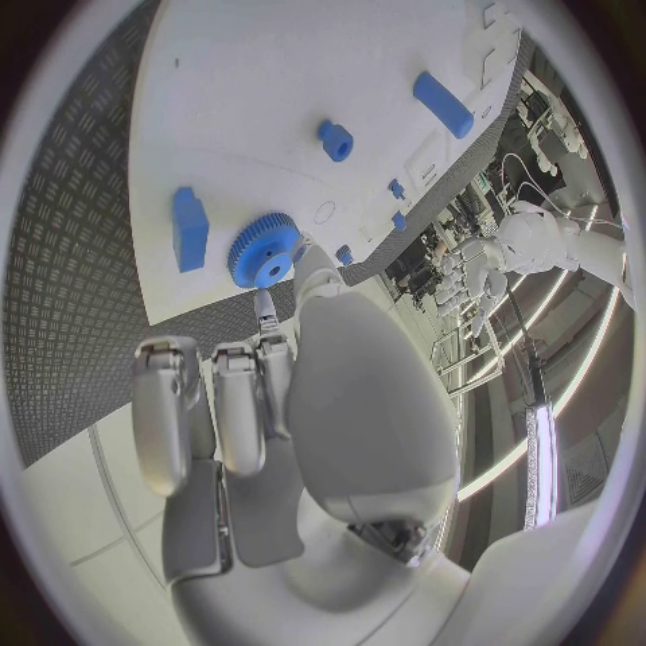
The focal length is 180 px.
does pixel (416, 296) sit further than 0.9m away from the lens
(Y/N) Y
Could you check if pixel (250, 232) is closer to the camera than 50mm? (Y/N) N
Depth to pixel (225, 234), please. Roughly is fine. Its depth is about 10cm.
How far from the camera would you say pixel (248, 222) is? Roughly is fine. Looks like 10cm.
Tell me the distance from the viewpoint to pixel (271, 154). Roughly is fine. Approximately 7cm.
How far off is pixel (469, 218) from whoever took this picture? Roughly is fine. 58cm or so.
